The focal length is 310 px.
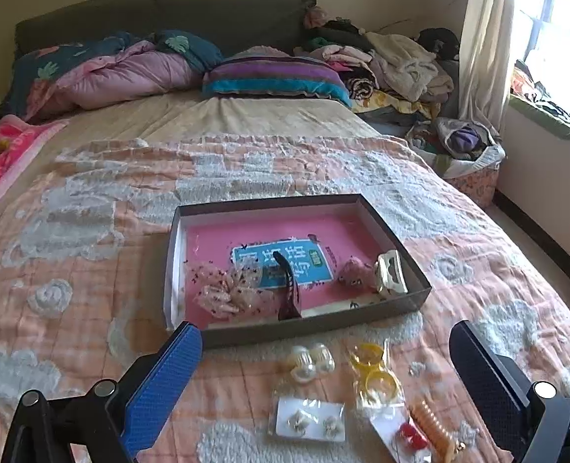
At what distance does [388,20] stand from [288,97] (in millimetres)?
1455

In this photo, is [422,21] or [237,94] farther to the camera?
[422,21]

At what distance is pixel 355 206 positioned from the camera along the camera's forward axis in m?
0.51

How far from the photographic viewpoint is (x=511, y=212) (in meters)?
1.48

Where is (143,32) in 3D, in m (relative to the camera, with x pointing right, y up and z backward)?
(-0.722, 0.963, -1.141)

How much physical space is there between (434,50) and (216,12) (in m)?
1.45

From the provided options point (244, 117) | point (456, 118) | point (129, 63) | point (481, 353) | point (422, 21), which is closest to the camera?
point (481, 353)

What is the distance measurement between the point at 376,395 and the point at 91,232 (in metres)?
0.47

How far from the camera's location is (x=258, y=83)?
1120mm

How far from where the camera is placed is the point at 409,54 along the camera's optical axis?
4.984ft

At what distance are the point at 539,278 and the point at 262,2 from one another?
2.09 meters

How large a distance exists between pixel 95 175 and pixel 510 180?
6.506ft

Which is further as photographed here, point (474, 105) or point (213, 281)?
point (474, 105)

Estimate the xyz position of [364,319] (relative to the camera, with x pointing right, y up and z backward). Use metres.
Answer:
(0.088, -0.099, -0.326)

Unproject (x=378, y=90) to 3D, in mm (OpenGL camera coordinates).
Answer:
(516, 821, -1575)

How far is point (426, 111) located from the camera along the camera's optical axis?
1.64 meters

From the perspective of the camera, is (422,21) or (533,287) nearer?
(533,287)

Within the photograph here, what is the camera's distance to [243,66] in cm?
111.3

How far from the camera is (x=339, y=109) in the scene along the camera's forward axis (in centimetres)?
110.7

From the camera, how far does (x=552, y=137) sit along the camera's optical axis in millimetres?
1119

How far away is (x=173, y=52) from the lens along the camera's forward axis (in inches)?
42.68

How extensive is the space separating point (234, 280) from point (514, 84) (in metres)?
2.02

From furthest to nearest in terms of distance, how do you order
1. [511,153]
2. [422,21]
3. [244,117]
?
[422,21] > [511,153] > [244,117]
